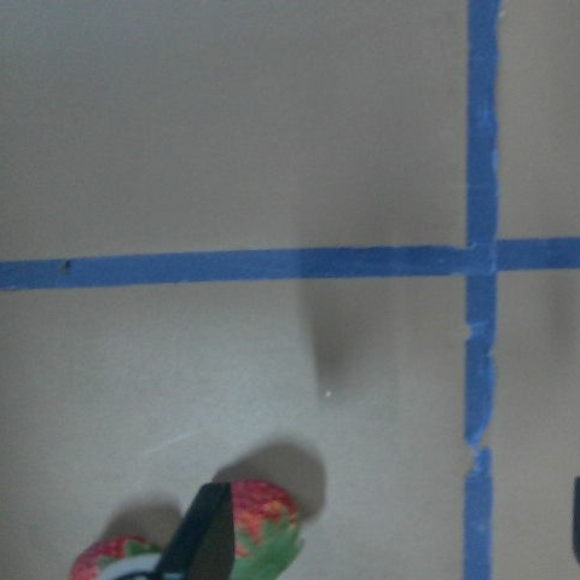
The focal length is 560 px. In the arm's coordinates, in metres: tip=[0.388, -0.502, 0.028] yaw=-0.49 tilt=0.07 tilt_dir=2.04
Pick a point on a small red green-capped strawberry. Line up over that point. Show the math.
Small red green-capped strawberry: at (104, 552)
Spot straight below the gripper: (398, 455)
Offset right in the picture ≈ -0.095 m
Offset up in the picture ≈ -0.027 m
Picture right, in the arm's axes = (cos(yaw), sin(yaw)) = (cos(-0.49), sin(-0.49)) = (0.882, -0.471)
Picture up, in the arm's axes = (-sin(yaw), cos(yaw)) = (0.471, 0.882)
Move = offset right * picture right + offset up * picture up = -0.095 * (0.882, -0.471) + (-0.027) * (0.471, 0.882) = (-0.097, 0.021) m
Goal = tip + move = (0.388, -0.502) + (-0.097, 0.021) = (0.291, -0.481) m
Distance to move = sqrt((-0.097)^2 + 0.021^2) = 0.099 m
Lined up before moving (within 0.02 m)? 0.099 >= 0.02, so no
